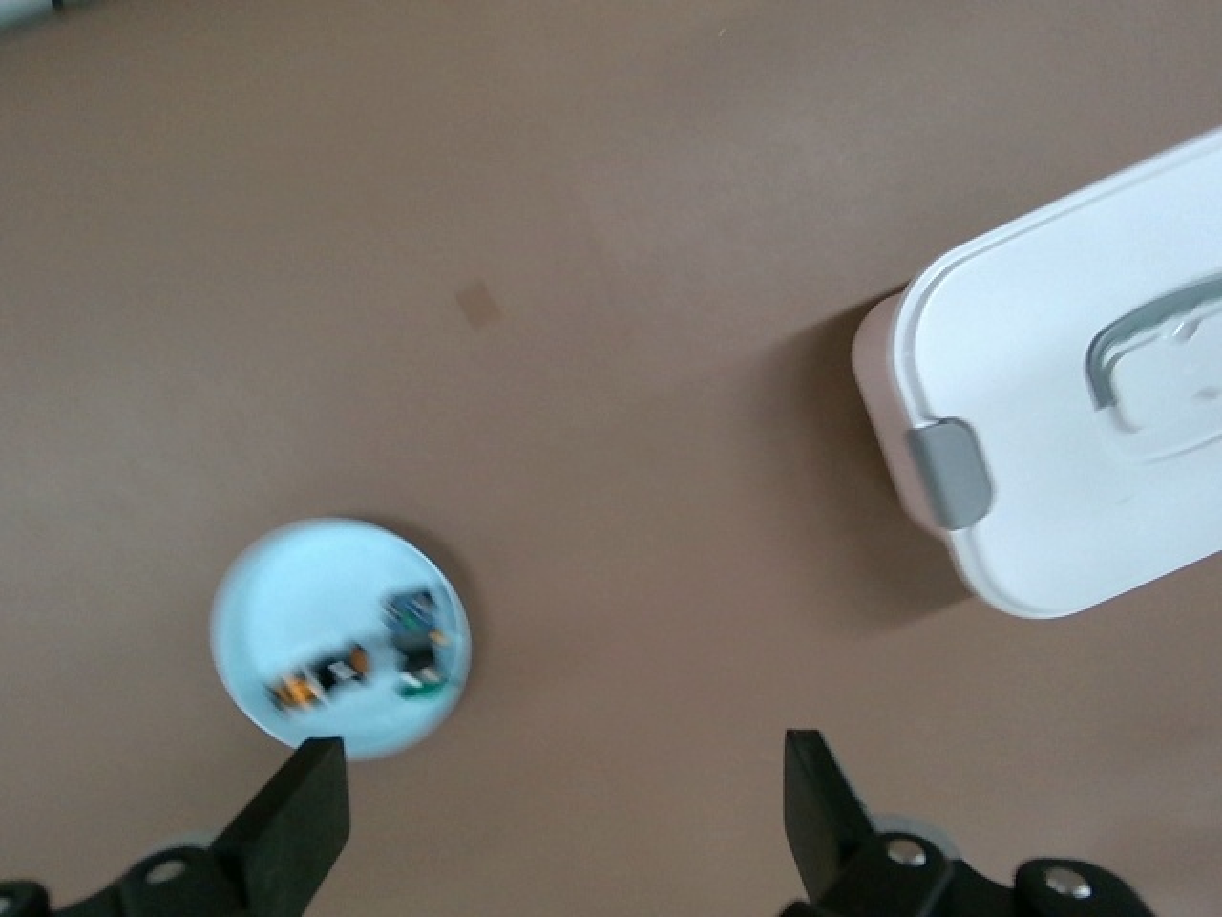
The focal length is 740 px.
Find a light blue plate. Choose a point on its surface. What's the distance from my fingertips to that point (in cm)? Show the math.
Where the fingertips would meet: at (571, 746), depth ≈ 16.4 cm
Light blue plate: at (302, 593), depth ≈ 56.0 cm
Forward = object depth - fingertip depth = 56.0 - 16.4 = 39.6 cm
Right of the fingertips ≈ -22.9 cm
Down from the fingertips ≈ 3.4 cm
Straight-line distance = √(forward² + right² + down²) = √(39.6² + (-22.9)² + 3.4²) = 45.9 cm
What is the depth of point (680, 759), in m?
0.603
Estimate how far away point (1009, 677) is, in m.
0.612
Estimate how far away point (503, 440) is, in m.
0.558
